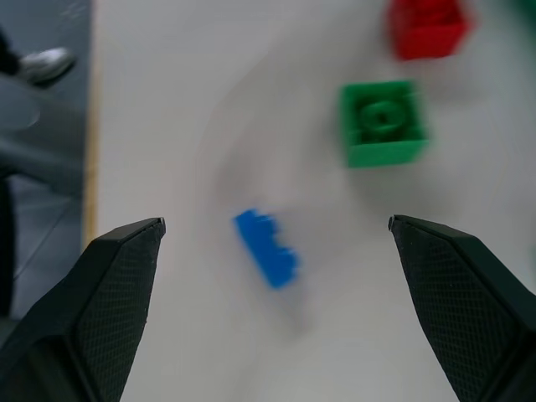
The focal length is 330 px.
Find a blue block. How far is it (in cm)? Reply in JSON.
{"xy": [266, 249], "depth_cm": 16.3}
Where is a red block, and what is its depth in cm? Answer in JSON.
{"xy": [425, 28], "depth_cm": 18.5}
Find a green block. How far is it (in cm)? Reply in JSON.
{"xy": [383, 124], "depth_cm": 17.6}
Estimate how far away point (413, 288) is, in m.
0.09
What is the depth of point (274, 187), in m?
0.19
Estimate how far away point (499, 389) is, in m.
0.06
